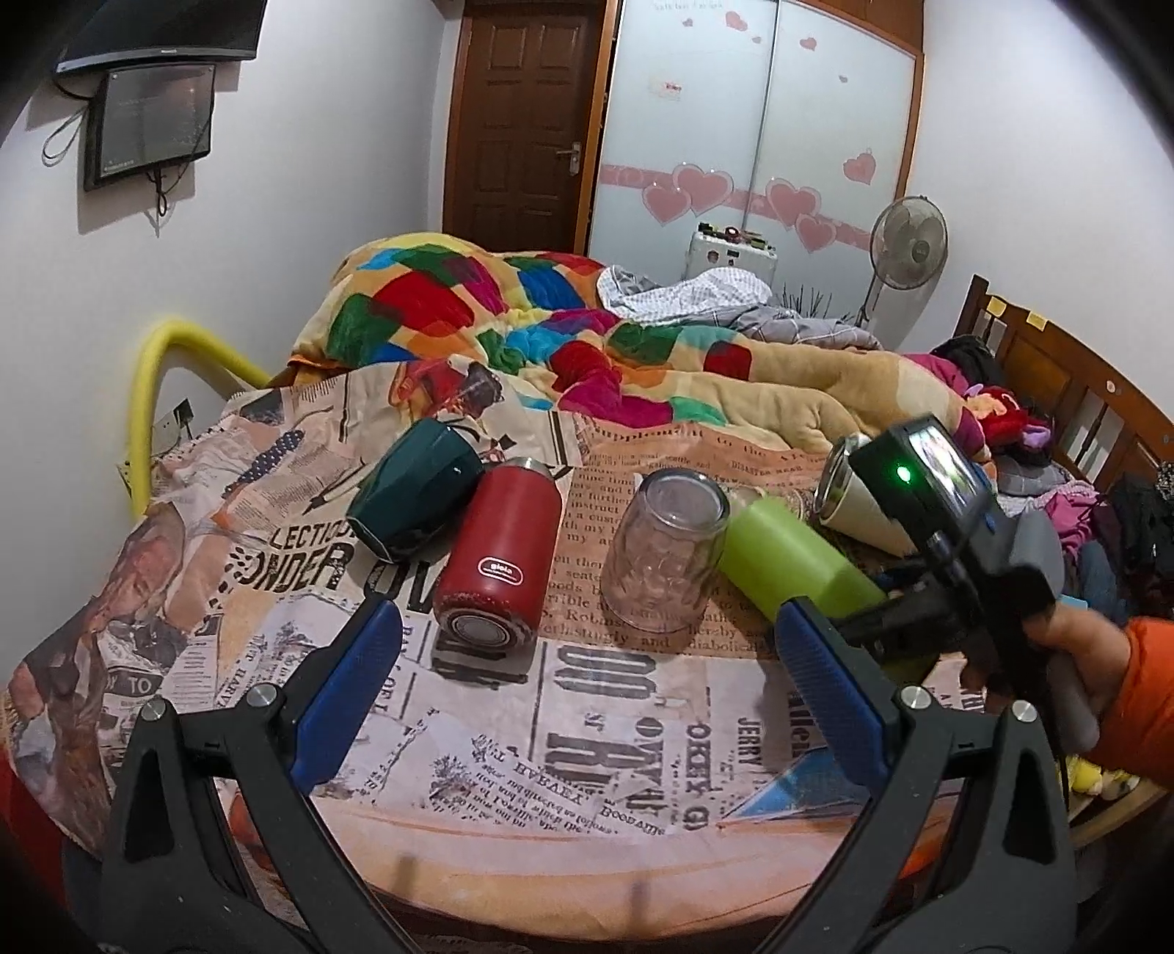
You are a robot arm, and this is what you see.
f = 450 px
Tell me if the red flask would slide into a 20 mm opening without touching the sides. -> no
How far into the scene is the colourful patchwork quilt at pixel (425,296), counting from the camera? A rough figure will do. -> 676 mm
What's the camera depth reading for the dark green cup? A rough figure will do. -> 277 mm
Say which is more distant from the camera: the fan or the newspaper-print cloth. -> the fan
